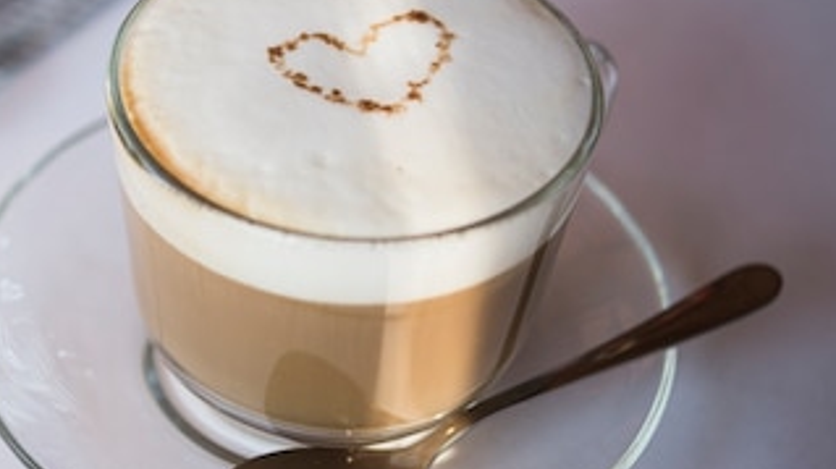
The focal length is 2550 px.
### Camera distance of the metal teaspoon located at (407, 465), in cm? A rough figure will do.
about 48 cm

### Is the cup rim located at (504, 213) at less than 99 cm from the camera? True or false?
true

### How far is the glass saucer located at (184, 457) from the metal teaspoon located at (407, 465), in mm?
about 43 mm

